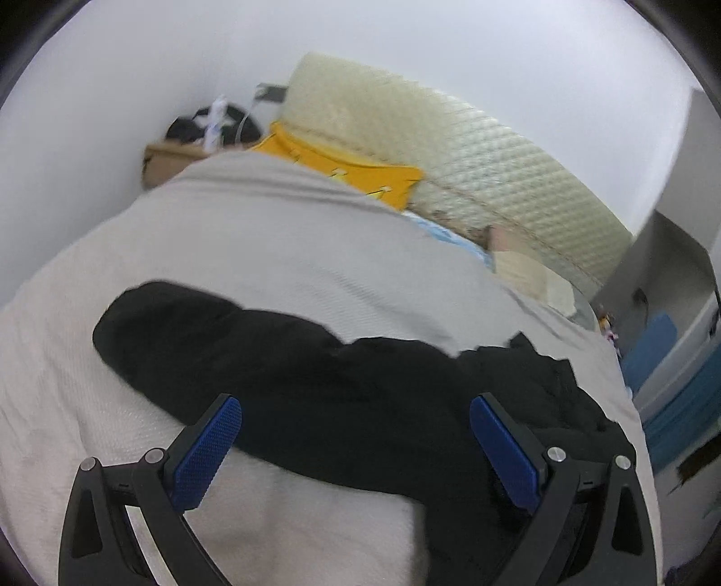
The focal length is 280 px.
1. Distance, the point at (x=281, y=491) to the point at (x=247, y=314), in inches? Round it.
approximately 8 inches
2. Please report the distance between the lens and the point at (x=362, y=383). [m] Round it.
approximately 0.28 meters
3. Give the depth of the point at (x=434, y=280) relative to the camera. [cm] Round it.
approximately 60 centimeters
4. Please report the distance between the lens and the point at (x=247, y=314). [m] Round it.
approximately 0.30 meters
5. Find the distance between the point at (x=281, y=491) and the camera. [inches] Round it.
approximately 9 inches
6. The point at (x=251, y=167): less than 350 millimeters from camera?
no
